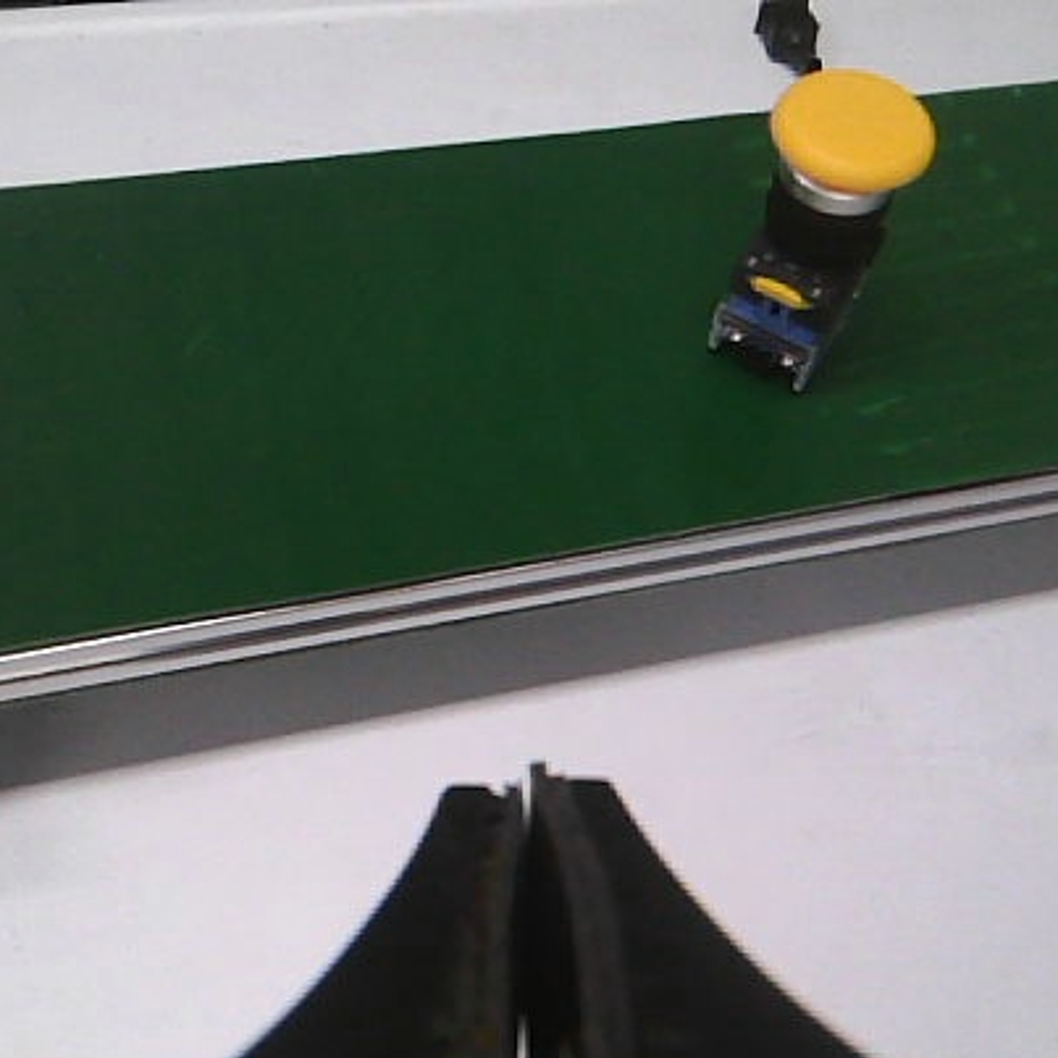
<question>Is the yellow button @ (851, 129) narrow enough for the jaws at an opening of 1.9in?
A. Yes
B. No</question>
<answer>A</answer>
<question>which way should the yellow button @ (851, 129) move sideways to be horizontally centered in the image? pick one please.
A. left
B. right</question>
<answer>A</answer>
